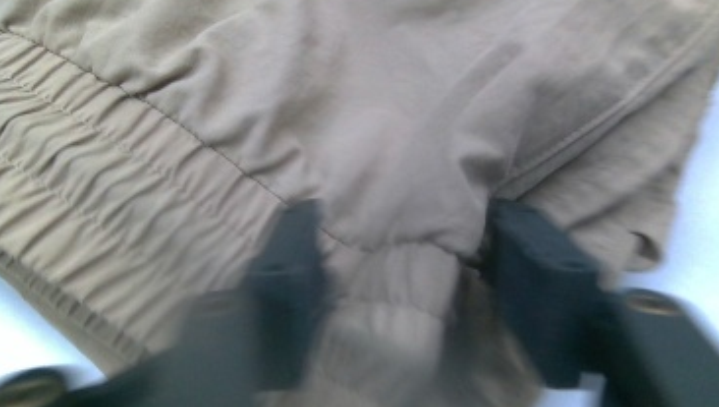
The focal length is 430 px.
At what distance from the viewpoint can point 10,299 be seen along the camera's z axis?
14.3 centimetres

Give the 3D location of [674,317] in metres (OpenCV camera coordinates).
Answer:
(0.047, 0.017, 0.062)

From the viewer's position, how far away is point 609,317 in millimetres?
64

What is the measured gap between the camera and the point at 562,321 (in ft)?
0.23

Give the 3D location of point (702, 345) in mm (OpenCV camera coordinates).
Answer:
(47, 19, 57)

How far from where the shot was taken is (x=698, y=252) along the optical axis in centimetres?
13.8

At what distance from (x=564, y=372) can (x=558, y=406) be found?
0.03 meters

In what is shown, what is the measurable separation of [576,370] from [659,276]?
82 mm

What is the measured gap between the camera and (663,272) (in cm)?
13.1

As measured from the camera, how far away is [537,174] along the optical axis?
100mm

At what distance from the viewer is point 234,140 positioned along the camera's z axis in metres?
0.13

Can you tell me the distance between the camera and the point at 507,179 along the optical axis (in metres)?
0.10

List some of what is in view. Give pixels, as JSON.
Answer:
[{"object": "cloth", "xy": [344, 97]}]
